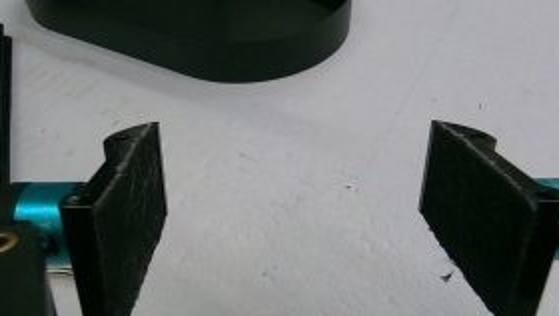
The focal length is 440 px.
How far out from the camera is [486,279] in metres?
0.09

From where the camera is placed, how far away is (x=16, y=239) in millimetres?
68

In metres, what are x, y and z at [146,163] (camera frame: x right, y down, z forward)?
(-0.030, 0.001, 0.097)

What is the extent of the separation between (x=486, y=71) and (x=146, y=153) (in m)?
0.25

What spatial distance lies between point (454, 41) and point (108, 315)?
0.30 m

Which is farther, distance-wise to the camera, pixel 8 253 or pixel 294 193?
pixel 294 193

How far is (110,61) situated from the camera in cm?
31.0

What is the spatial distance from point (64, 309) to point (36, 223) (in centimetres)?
11.9

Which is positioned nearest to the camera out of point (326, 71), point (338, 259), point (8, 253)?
point (8, 253)

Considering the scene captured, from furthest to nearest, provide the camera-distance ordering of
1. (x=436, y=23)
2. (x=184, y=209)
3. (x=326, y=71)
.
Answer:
(x=436, y=23)
(x=326, y=71)
(x=184, y=209)

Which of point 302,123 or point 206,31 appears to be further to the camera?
point 206,31

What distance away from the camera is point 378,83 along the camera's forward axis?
27.7 centimetres

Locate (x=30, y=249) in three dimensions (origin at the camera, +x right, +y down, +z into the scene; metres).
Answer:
(-0.039, 0.014, 0.065)

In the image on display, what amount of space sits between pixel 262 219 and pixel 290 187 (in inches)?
0.94

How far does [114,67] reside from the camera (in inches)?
11.96

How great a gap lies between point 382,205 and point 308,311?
6.5cm

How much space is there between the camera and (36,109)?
273mm

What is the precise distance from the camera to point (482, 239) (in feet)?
0.28

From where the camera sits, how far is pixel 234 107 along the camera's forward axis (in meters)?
0.27

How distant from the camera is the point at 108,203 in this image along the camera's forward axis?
0.07 metres

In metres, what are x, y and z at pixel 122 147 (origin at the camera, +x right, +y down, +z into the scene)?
(-0.033, -0.002, 0.091)

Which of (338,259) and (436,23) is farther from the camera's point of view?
(436,23)

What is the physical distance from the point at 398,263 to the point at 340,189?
0.155ft
